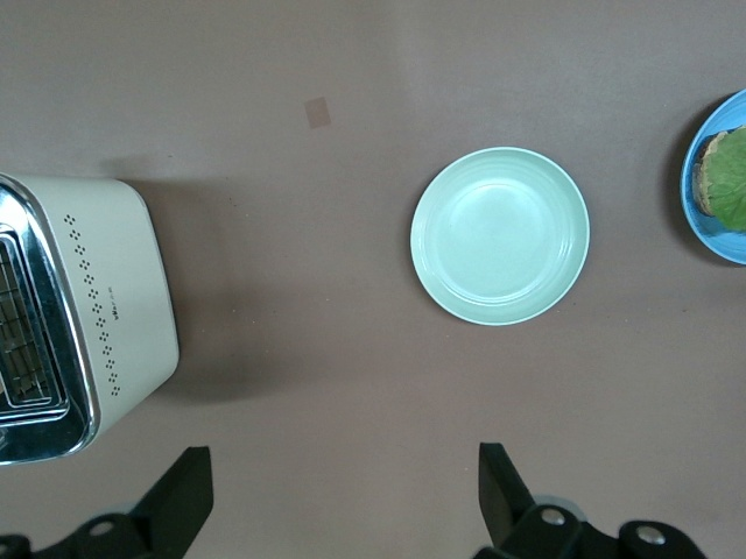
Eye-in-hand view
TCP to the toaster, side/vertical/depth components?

9.3 inches left, 0.5 inches up and 9.7 inches forward

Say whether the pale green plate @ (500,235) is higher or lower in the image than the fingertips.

higher

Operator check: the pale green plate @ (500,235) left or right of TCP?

right

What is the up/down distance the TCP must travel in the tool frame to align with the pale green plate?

3.4 inches up

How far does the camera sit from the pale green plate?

about 20.5 inches

